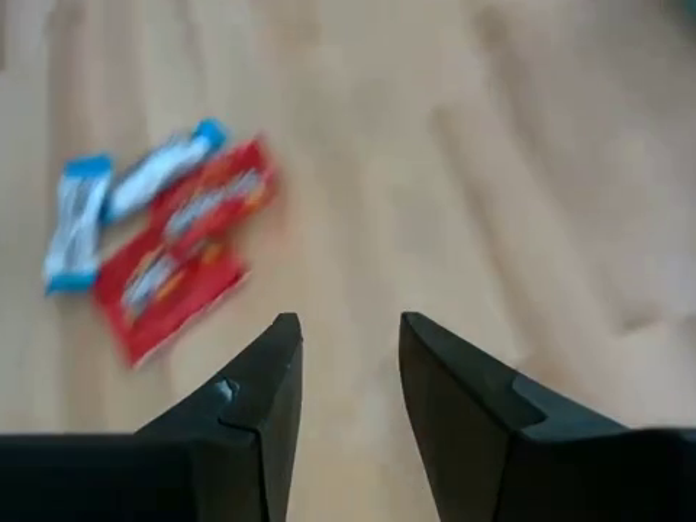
> Is the surface at (457,315) less than 17 inches from the camera? True or false?
true
> please estimate depth for the surface at (651,306)
Reply in plain English.
Its depth is about 9.1 inches.
> Say the depth of the surface at (580,176). Reply in plain English.
10.2 inches.
> what is distance of the surface at (225,216) to the camera
Reply in plain English.
About 10.3 inches from the camera.
> What distance separates the surface at (157,247) from the camera? Reply in plain English.
Roughly 10.7 inches.
